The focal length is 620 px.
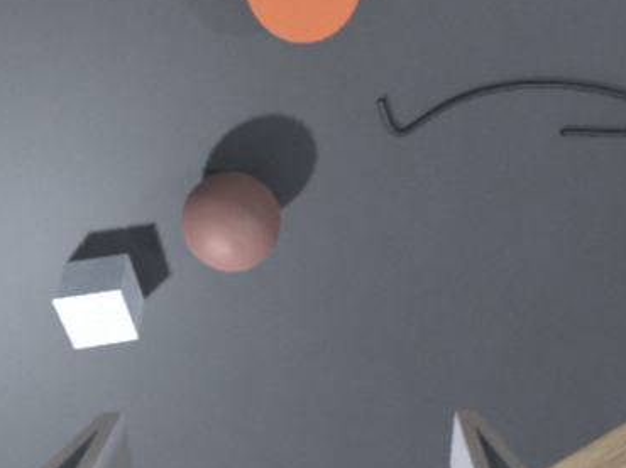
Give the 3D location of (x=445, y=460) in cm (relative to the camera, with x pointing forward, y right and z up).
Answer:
(65.2, 14.5, -24.6)

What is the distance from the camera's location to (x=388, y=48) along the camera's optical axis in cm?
40.8

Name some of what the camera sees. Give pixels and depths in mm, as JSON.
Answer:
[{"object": "block", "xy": [100, 301], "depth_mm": 434}, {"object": "ball", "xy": [230, 222], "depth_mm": 392}]

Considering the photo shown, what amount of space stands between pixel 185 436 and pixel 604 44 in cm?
47.9

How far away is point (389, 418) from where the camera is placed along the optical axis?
604 mm

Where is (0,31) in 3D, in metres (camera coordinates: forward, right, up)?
(0.379, -0.180, 0.116)

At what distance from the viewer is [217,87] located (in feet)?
1.34

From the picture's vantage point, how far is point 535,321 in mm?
554

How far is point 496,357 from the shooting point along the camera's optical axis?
0.57m

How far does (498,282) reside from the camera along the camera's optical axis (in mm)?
524

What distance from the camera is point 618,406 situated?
63.5 centimetres

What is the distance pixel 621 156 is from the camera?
1.542 ft
